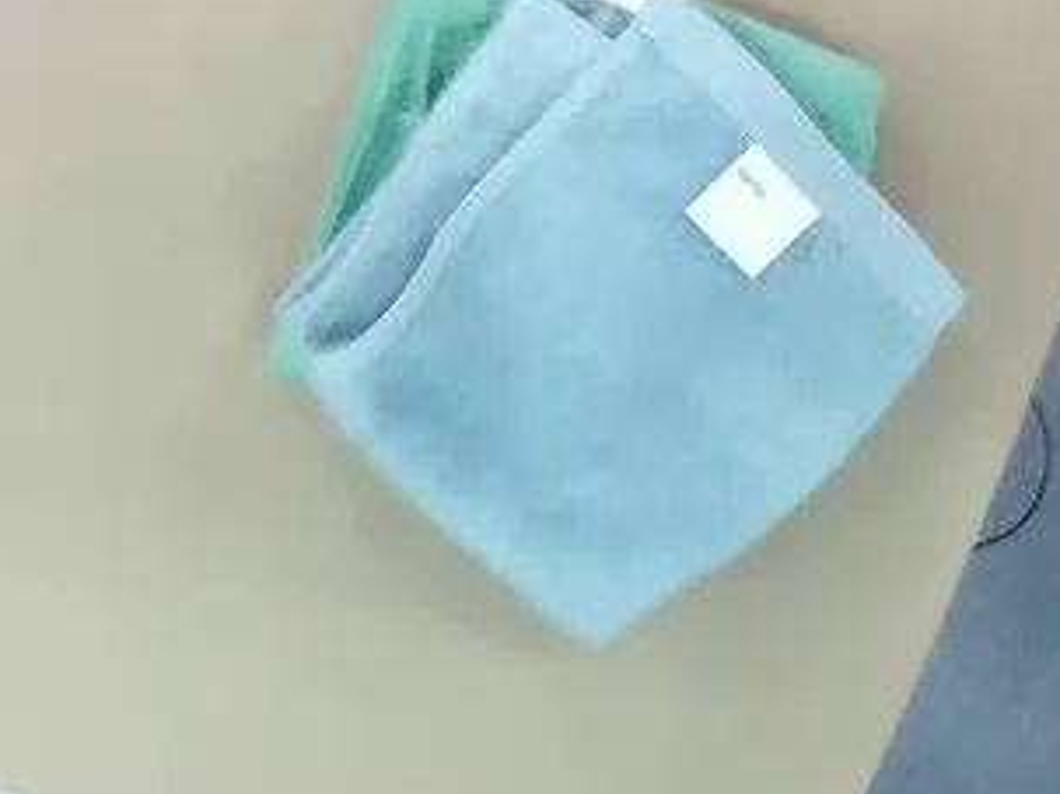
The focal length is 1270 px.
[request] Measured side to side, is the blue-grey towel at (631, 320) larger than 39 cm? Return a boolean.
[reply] false
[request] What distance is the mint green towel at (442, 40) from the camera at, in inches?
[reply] about 15.7 in
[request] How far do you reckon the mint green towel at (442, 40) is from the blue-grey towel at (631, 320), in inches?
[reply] about 4.5 in
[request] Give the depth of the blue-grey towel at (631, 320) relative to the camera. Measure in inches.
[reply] about 16.4 in
